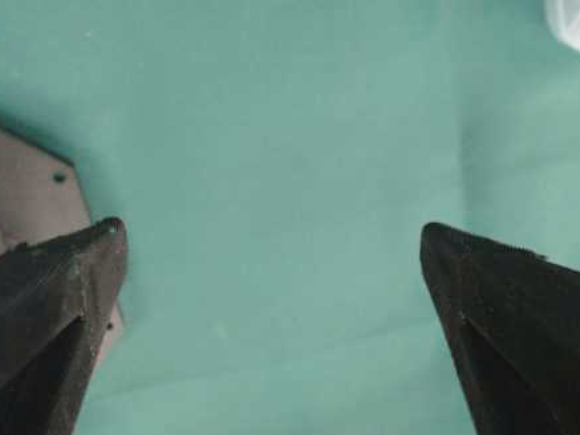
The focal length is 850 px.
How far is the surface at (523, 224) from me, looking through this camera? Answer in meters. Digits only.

0.448

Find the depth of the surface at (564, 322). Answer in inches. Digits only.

4.1

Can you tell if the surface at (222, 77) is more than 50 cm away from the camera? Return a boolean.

false

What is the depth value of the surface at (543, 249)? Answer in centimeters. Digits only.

45.7

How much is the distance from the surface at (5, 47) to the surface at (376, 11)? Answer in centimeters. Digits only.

16.6

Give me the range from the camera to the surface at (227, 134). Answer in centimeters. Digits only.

39.8

